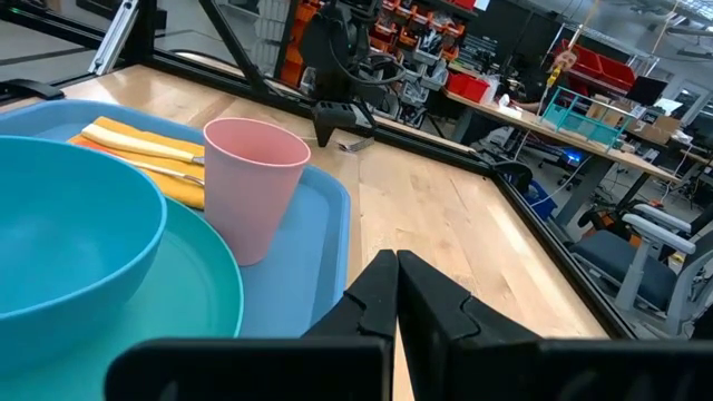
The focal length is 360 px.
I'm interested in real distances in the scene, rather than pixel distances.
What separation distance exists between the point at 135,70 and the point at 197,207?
40.0 cm

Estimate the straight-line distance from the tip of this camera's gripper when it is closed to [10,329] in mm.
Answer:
154

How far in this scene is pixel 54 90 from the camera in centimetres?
42.7

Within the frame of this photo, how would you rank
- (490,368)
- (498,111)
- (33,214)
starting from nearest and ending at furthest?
1. (490,368)
2. (33,214)
3. (498,111)

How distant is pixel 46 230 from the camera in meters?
0.244

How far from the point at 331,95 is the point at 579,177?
3.322m

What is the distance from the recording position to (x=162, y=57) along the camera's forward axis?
649 mm

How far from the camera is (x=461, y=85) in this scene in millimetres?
2136

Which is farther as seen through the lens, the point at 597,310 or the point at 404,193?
the point at 404,193

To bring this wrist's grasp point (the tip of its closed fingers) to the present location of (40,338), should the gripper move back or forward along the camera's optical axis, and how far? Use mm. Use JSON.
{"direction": "forward", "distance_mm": 48}

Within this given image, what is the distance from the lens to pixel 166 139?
0.425 m

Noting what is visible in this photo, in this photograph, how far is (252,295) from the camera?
29.2 cm

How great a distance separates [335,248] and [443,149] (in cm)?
50.0

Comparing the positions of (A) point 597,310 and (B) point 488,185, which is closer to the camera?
(A) point 597,310

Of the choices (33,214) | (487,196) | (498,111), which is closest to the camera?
(33,214)

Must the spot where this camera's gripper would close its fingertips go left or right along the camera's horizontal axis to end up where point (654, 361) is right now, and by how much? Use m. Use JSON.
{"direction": "right", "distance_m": 0.017}

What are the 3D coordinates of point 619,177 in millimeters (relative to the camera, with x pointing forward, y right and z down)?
(3656, 2682, -252)

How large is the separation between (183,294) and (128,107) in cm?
31.1

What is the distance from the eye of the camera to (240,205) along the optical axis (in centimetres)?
26.7

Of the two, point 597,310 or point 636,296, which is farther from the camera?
point 636,296

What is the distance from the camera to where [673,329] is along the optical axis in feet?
4.697

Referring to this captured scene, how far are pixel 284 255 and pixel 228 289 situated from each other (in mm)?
92

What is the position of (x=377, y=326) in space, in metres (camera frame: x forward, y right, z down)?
(0.061, 0.003, 0.021)

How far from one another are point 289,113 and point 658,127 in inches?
155.12

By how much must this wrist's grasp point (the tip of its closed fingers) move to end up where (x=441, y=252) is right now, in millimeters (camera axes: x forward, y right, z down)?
(342, 94, 44)

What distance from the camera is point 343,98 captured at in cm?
54.6

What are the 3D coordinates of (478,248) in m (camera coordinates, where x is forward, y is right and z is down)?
(0.493, 0.165, 0.064)
